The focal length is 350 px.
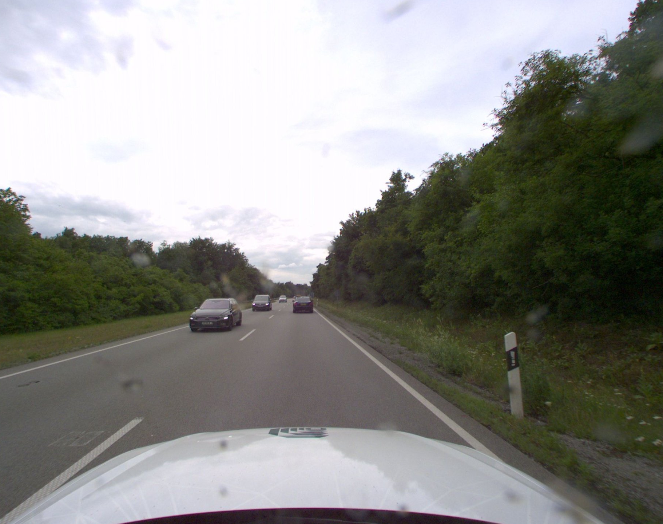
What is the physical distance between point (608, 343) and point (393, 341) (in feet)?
17.6

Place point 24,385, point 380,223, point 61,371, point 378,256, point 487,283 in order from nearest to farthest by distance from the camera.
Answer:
point 24,385 < point 61,371 < point 487,283 < point 378,256 < point 380,223

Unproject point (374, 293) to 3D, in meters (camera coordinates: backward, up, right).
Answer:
(-30.86, -2.78, 3.52)

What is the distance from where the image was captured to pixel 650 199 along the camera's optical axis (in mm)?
7987

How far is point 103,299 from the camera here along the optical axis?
1137 inches

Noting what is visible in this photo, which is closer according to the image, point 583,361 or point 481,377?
point 481,377

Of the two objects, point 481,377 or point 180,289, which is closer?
point 481,377

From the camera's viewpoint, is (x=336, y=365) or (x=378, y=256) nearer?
(x=336, y=365)

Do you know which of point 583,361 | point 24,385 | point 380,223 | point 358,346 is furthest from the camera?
point 380,223

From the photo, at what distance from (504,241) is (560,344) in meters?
2.90

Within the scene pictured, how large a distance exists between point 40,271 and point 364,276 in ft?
89.4

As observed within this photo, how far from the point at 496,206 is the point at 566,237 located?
5.54 meters

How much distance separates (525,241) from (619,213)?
1.86 m

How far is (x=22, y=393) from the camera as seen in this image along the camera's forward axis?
16.6 feet

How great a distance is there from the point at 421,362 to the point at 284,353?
3412mm

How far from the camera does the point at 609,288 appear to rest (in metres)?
9.24

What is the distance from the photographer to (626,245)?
8666 millimetres

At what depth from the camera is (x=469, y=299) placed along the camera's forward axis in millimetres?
14399

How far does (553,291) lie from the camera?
11117mm

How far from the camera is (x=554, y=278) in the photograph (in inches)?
358

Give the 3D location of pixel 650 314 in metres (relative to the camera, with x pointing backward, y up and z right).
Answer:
(-8.34, -1.16, 6.78)

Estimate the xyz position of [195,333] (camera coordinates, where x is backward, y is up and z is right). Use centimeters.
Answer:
(-1416, -295, -579)

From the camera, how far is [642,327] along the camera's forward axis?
796cm
